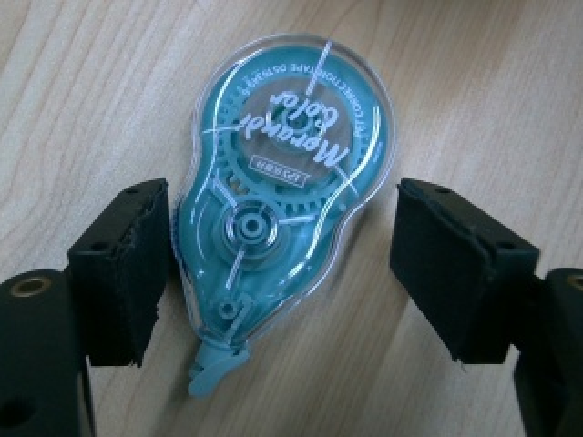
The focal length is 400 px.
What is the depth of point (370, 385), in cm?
10.0
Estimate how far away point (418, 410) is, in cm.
9.9
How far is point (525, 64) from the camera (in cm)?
11.7
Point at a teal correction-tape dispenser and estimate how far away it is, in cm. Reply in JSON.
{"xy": [294, 122], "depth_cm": 9.2}
